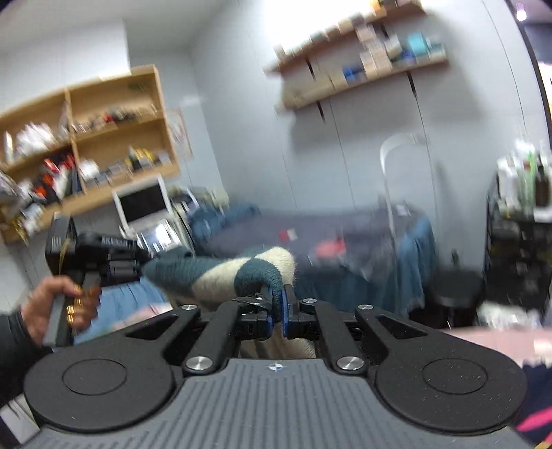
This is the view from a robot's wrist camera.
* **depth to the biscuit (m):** not in this picture
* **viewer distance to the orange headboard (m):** not found
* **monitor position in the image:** 141,204
